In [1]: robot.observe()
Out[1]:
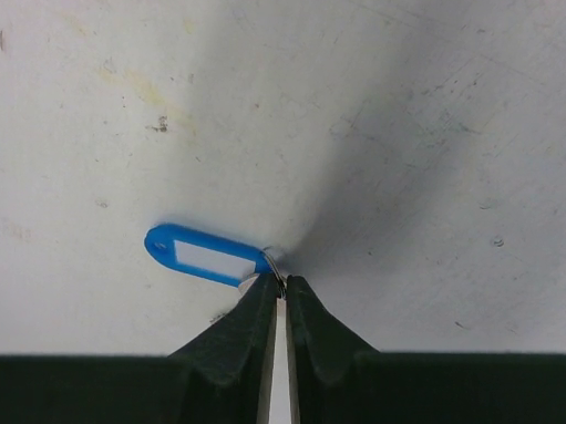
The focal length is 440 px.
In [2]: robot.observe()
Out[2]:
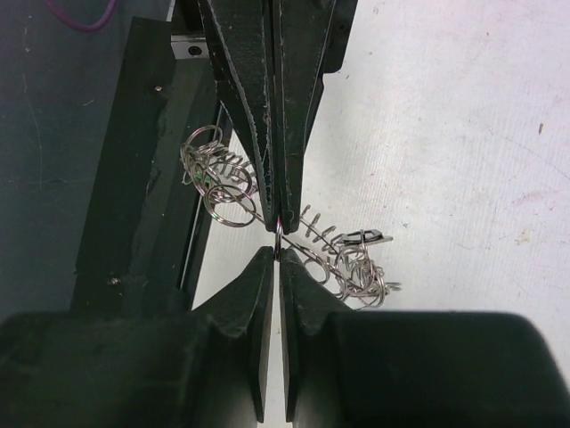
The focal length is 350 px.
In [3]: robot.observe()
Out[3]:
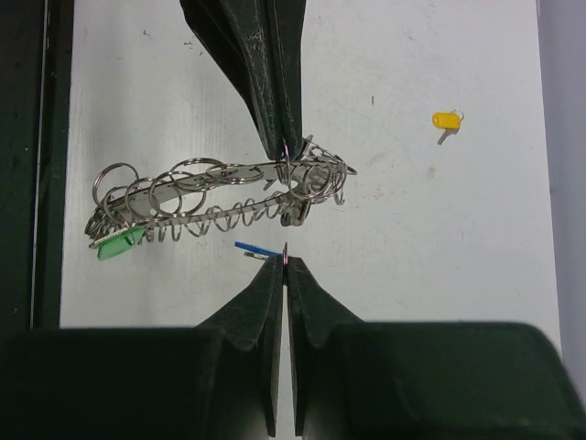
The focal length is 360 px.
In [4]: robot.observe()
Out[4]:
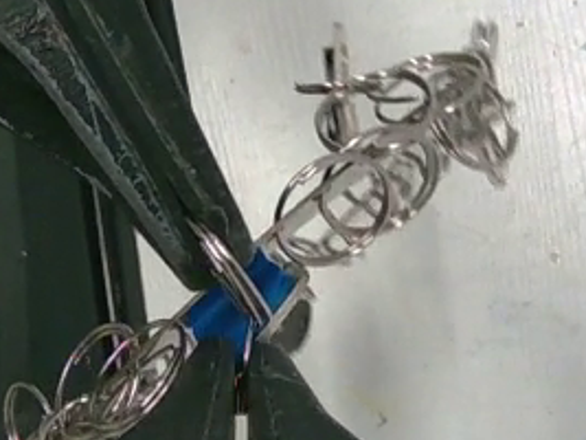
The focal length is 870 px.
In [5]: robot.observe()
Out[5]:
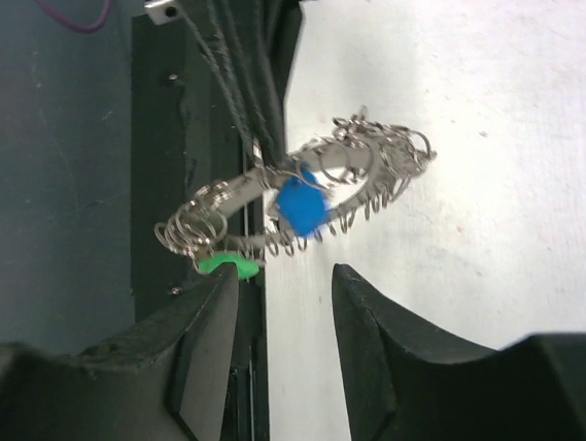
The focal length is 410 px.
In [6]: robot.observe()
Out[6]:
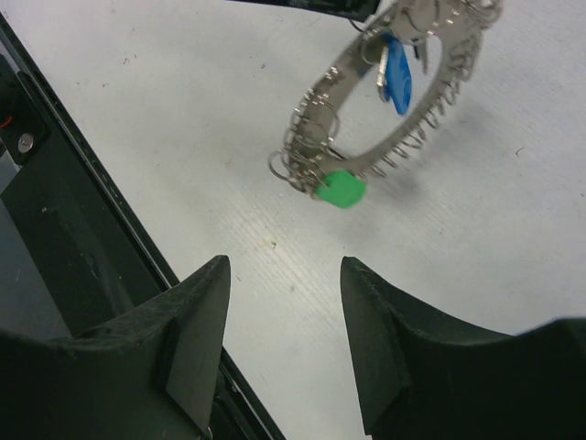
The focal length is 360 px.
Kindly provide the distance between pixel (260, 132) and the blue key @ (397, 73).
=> 22.8 centimetres.
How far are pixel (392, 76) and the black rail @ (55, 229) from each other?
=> 46.9 centimetres.
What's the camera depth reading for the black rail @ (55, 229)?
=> 46.2 centimetres.
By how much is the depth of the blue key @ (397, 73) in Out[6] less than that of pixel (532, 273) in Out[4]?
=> 22.8 centimetres.
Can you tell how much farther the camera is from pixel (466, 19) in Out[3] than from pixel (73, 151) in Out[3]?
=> 21.3 centimetres.
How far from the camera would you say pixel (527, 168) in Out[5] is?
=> 37.4 centimetres.
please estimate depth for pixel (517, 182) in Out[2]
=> 38.9 centimetres.
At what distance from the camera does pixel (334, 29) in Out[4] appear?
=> 41.2 centimetres.
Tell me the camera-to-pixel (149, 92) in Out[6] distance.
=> 43.6 centimetres.
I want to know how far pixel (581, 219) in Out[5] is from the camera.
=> 36.0 centimetres.
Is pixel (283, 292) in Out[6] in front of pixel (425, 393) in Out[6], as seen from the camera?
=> No.
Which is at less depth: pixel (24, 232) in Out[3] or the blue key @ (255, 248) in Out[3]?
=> Pixel (24, 232) in Out[3].
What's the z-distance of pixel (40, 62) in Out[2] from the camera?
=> 45.3 centimetres.
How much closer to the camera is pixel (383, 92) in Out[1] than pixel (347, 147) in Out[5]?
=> 6.6 centimetres.
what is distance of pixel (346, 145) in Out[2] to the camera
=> 40.9 centimetres.
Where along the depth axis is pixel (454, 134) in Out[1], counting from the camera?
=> 10.6 centimetres.
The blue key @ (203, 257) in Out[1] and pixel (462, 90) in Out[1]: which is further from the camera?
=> The blue key @ (203, 257) in Out[1].
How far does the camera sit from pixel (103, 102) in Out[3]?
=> 35.3 centimetres.
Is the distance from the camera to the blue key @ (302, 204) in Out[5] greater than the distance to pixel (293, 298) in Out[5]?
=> No.
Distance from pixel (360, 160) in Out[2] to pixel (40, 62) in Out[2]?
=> 43.0 centimetres.
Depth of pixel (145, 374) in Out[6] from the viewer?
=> 6.2 centimetres.
